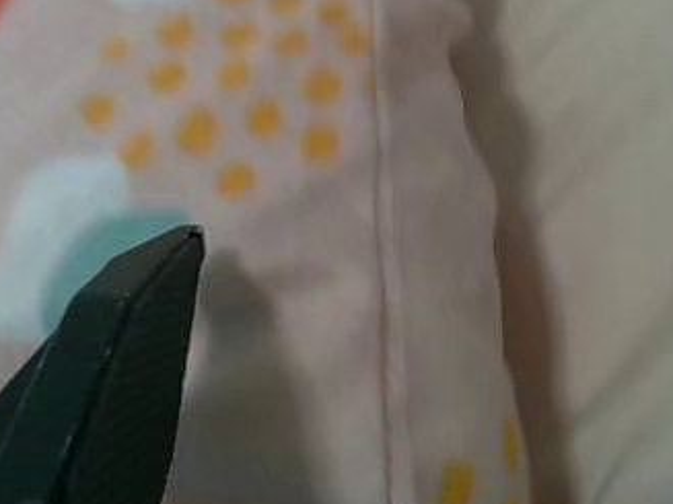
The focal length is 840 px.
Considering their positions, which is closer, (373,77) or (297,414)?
(297,414)

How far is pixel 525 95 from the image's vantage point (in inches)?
10.54

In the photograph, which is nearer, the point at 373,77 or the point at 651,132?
the point at 373,77

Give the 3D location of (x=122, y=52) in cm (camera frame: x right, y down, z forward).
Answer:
(-4.1, -3.8, 15.7)

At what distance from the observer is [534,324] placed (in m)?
0.219

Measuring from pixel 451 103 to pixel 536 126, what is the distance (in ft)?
0.292

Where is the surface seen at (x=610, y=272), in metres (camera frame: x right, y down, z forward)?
(0.072, 0.005, 0.214)

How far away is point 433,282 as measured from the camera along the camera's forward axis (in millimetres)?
149

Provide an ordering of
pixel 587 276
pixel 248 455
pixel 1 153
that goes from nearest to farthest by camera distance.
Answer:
pixel 248 455
pixel 1 153
pixel 587 276

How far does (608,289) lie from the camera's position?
212 millimetres

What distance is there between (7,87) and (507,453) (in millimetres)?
112

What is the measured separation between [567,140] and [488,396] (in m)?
0.129

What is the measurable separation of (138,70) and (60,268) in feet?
0.142

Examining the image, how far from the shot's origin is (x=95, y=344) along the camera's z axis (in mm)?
84

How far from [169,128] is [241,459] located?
5.8cm

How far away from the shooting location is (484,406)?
0.464 feet

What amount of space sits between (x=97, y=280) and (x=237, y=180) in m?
0.043

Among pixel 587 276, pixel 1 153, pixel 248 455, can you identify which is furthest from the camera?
pixel 587 276

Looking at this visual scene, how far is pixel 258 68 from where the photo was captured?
0.155m

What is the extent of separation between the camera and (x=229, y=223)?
13.0cm

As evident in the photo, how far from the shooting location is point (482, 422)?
0.140 meters

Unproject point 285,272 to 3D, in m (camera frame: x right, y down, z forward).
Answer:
(-0.008, 0.003, 0.129)

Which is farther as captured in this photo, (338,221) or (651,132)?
(651,132)
